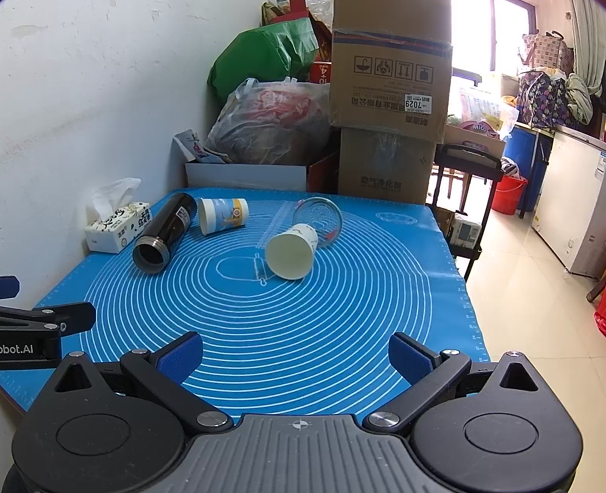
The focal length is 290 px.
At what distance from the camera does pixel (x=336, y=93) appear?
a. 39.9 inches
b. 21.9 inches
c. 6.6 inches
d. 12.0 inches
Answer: b
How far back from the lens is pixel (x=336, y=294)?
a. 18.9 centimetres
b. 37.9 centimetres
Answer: b
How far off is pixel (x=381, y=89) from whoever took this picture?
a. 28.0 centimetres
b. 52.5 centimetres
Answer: b
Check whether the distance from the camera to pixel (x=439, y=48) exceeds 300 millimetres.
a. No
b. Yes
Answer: b
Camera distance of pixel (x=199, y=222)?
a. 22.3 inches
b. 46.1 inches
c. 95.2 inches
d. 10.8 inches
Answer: a
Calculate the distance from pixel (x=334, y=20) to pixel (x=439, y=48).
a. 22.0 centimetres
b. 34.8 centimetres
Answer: a
